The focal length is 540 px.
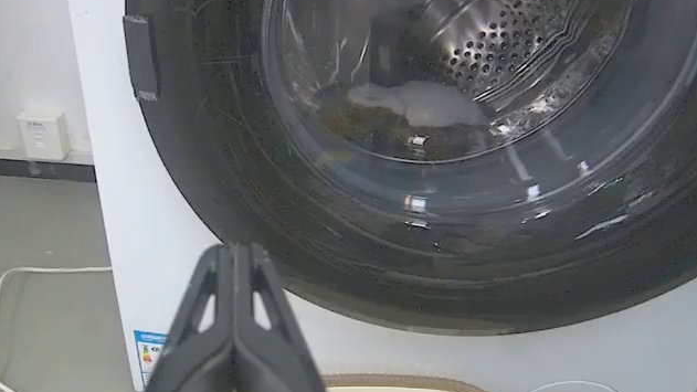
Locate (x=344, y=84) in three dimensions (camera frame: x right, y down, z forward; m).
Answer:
(-0.006, -0.094, 0.472)

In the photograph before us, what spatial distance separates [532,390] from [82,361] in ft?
1.90

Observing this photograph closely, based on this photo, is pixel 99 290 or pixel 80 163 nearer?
pixel 99 290

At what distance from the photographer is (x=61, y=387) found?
2.182 ft

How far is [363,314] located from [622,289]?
0.20 m

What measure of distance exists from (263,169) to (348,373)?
0.24 meters

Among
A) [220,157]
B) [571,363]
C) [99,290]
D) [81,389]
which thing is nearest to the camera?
[220,157]

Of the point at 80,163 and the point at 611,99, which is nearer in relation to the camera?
the point at 611,99

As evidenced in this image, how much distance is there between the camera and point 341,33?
17.74 inches

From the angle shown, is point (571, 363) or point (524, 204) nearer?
point (524, 204)

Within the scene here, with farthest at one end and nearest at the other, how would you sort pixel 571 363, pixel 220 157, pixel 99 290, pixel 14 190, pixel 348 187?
pixel 14 190 > pixel 99 290 > pixel 571 363 > pixel 348 187 > pixel 220 157

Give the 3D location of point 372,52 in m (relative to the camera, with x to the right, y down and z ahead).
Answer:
(0.017, -0.117, 0.463)

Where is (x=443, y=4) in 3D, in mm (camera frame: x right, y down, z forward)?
(70, -147, 446)

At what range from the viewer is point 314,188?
1.530 ft

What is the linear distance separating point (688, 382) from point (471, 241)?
31.4 centimetres

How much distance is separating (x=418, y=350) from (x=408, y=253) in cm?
16.2

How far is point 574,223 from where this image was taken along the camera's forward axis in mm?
457

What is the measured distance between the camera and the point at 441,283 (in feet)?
1.57

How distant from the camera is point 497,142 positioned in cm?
49.9

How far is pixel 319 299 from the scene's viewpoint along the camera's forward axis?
495mm

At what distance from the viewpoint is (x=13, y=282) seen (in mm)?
829

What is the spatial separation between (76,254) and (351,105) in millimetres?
676

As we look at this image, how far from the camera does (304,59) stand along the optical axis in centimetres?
44.8
